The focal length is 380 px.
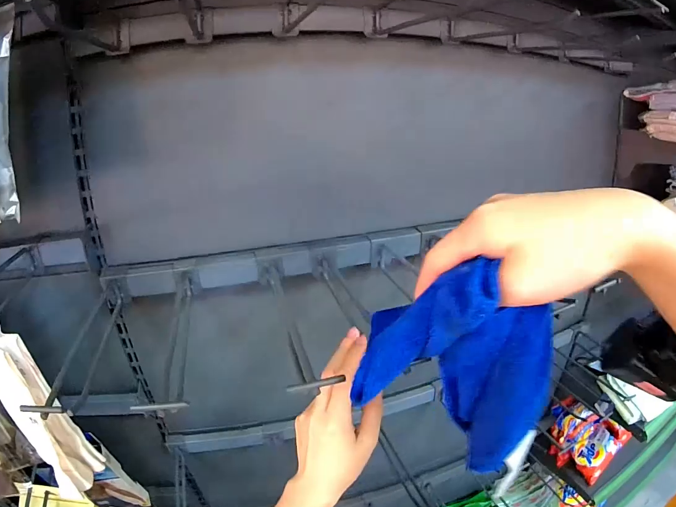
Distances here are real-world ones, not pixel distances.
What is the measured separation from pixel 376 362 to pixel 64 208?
39.6 centimetres

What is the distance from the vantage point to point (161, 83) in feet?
1.127

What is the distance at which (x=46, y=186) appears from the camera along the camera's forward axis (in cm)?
35.0

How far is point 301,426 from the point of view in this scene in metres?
0.313

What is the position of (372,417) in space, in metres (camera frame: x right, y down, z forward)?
(0.029, 0.142, 0.305)

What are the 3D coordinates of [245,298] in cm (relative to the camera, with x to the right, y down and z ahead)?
(-11.4, 5.7, 45.7)

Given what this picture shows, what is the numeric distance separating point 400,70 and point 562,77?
0.290 meters

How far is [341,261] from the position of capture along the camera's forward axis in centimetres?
45.4

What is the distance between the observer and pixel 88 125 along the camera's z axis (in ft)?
1.108

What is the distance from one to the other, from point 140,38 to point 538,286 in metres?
0.396

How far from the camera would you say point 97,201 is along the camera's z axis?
0.376m

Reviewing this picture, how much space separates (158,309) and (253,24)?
14.09 inches

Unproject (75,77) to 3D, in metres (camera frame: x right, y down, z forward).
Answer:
(-0.290, -0.183, 0.309)

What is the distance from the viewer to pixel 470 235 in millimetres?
177

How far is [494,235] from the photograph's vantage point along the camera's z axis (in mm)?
165

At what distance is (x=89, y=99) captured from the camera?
327 mm
